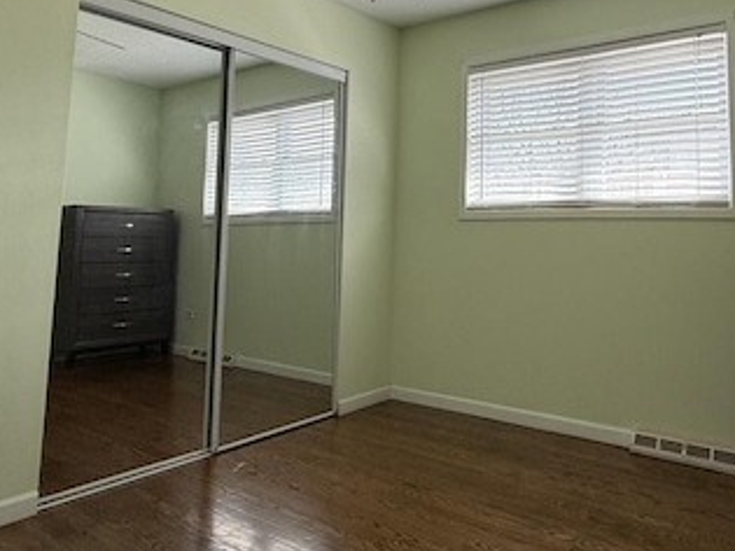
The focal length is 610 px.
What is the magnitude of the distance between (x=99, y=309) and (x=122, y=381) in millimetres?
406

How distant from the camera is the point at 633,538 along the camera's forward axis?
7.92 feet

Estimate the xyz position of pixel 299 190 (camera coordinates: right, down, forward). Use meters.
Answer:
(-0.39, -0.56, 3.89)

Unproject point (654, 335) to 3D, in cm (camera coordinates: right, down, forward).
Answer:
(157, 31, 320)

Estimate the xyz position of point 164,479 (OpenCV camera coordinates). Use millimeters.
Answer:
(-894, 905, 3254)

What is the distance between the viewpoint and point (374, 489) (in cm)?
299

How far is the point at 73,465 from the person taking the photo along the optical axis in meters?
3.25

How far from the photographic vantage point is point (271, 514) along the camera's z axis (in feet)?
9.22

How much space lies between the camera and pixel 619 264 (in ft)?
10.9

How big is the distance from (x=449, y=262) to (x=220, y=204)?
1521 mm

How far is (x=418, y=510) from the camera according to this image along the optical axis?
2764 millimetres

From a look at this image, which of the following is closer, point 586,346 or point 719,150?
point 719,150

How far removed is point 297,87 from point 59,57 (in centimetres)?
137

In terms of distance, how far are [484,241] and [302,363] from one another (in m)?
1.36

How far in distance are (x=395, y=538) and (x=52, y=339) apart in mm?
1659

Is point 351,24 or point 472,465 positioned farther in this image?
point 351,24

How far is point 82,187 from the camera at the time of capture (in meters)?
3.10

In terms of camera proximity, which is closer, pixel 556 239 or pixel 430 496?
pixel 430 496

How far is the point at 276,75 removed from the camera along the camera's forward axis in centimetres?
365

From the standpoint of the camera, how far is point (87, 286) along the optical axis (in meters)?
3.30

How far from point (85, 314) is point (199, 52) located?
4.75 feet
